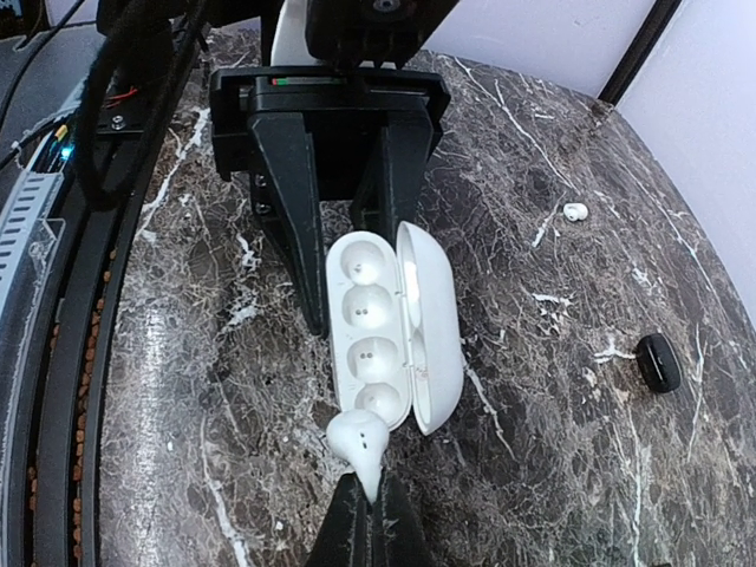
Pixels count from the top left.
How far should the jaws open to grab the white charging case?
approximately 0.039 metres
Please tell me the depth of the white charging case as seen from the camera.
approximately 0.129 metres
I need the length of the white charging case.
approximately 0.058 metres
